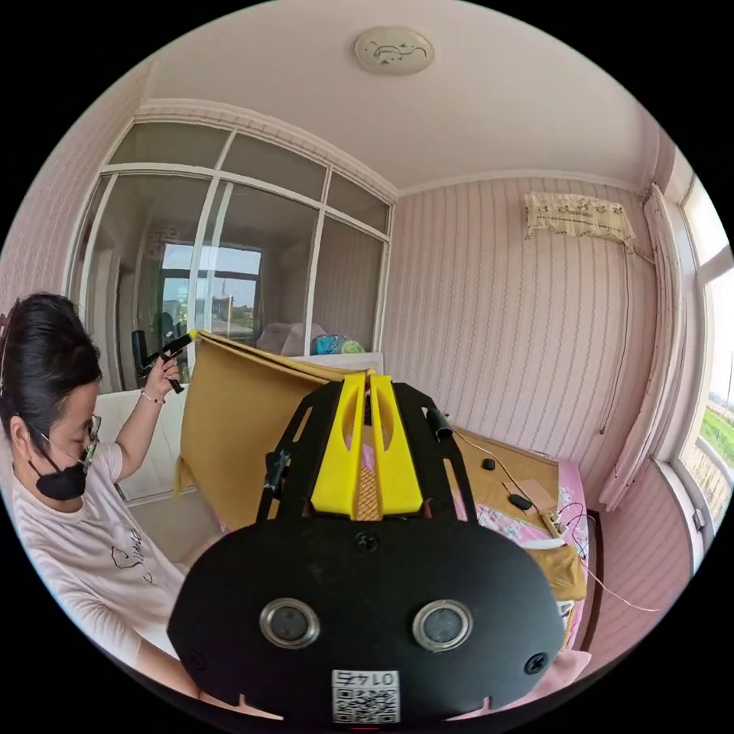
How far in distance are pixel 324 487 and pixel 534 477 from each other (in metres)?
1.525

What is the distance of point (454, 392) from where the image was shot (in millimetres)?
1759

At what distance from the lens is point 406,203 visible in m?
1.893

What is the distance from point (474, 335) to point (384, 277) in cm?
113.4

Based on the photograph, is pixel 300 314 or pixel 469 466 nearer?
pixel 469 466

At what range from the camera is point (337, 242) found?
1712 mm

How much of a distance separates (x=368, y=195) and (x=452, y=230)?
3.052 feet

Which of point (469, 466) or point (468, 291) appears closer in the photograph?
point (469, 466)

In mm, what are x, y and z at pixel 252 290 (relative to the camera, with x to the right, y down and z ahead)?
(-834, -604, 1339)

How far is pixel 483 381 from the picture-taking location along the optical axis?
1.585m

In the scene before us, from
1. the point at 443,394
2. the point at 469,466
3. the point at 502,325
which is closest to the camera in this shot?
the point at 469,466

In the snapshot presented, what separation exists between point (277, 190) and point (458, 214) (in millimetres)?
1547

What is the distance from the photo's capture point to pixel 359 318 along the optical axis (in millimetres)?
2140

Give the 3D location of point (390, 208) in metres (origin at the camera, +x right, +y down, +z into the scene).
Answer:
(0.242, -1.854, 1.970)

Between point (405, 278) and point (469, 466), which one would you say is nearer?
point (469, 466)

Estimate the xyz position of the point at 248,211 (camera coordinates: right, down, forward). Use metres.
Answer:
(-0.838, -1.130, 1.090)

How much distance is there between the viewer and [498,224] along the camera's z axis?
1.324 m

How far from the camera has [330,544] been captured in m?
0.043

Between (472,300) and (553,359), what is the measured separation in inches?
31.47

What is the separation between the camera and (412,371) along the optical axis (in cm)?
204.3

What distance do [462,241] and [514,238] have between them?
0.469 meters

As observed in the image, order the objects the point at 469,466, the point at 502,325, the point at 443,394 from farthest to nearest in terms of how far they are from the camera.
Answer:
the point at 443,394 → the point at 502,325 → the point at 469,466

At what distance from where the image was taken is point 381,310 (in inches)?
87.01
